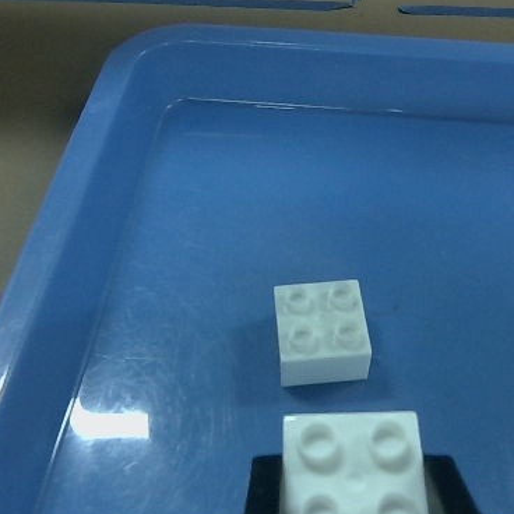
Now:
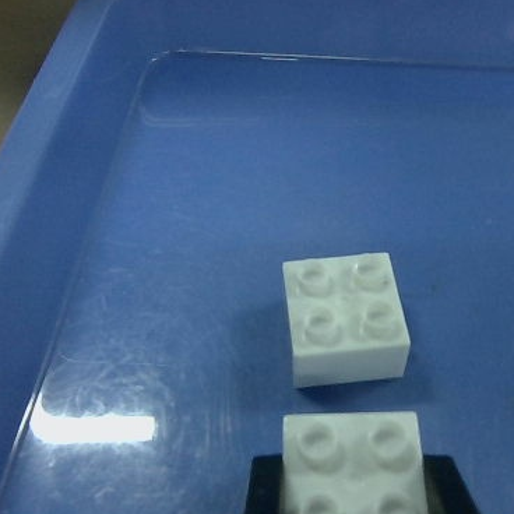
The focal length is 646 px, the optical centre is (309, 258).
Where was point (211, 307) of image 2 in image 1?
[216, 321]
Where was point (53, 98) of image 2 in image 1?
[89, 147]
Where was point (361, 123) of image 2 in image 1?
[342, 165]
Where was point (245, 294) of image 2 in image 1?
[243, 309]
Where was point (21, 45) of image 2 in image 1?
[55, 90]
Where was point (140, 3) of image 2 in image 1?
[158, 61]
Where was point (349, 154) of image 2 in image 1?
[332, 192]
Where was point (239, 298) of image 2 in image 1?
[239, 313]
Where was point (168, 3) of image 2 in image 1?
[182, 60]
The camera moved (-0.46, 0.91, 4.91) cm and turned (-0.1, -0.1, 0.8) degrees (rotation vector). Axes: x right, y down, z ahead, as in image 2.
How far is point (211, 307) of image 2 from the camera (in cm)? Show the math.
Same point in image 1: (216, 321)
Lens distortion: small
Without the rotation = (216, 321) rotated by (0.1, 0.1, -0.8) degrees = (218, 321)
Disparity in y = 321 - 307 = 14 px
Pixels from centre = 321 - 258 = 63 px
Depth = (focal length · move down - pixels from centre · move ahead) / disparity = (646 · 0.91 - 63 · 4.91) / 14 = (587.86 - 309.33) / 14 = 278.53 / 14 = 19.9 cm
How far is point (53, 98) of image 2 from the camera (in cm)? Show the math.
Same point in image 1: (89, 147)
Lens distortion: small
Without the rotation = (89, 147) rotated by (0.1, 0.1, -0.8) degrees = (89, 149)
Disparity in y = 149 - 98 = 51 px
Pixels from centre = 149 - 258 = -109 px
Depth = (focal length · move down - pixels from centre · move ahead) / disparity = (646 · 0.91 - (-109) · 4.91) / 51 = (587.86 - (-535.19)) / 51 = 1123.05 / 51 = 22.0 cm
